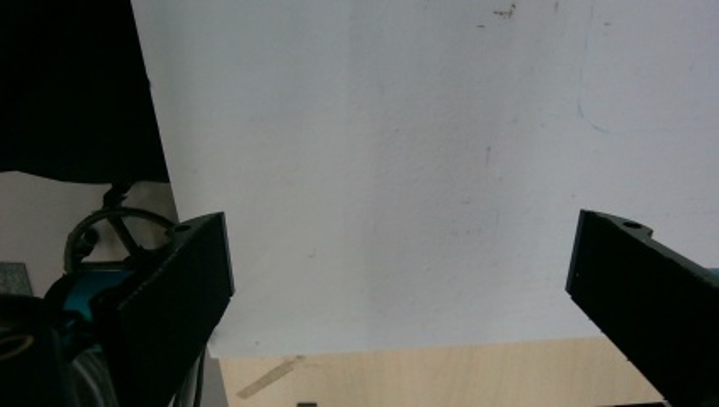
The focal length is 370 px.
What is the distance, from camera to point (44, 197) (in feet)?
3.138

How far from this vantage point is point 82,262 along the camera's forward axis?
3.067 feet

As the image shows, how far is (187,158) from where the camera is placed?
0.876 ft

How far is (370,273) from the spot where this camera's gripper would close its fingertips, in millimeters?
204

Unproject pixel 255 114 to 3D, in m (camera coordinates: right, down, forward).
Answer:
(-0.073, -0.062, 0.259)

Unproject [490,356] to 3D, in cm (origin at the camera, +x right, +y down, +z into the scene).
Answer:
(13.6, 16.0, 38.0)

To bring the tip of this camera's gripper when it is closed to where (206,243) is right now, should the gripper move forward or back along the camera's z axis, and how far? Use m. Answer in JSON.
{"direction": "back", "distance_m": 0.027}

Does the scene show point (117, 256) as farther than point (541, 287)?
Yes

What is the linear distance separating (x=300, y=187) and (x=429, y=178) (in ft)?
0.323

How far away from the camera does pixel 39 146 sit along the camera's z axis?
34.3 centimetres

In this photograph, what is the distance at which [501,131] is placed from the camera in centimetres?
27.3

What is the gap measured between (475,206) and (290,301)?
0.568 feet

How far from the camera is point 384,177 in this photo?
0.280m

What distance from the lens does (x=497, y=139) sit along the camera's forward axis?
275 millimetres

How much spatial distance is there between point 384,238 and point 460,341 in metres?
0.132

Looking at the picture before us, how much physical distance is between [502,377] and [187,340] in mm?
399

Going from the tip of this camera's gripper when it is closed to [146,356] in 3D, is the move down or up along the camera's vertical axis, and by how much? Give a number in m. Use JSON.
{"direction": "down", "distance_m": 0.020}

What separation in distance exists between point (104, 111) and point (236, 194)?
0.490 ft

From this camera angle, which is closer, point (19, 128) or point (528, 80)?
point (528, 80)

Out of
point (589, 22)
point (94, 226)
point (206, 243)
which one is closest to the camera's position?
point (206, 243)

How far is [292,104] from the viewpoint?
0.257 m

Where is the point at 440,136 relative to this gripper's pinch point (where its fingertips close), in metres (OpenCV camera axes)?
(0.051, -0.055, 0.159)

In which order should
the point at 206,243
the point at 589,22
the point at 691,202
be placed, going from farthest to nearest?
the point at 691,202, the point at 589,22, the point at 206,243

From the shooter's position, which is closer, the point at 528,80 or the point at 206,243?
the point at 206,243

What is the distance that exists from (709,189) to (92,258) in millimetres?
1248

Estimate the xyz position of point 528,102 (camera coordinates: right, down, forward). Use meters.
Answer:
(0.123, -0.073, 0.267)

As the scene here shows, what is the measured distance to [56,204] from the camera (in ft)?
3.168
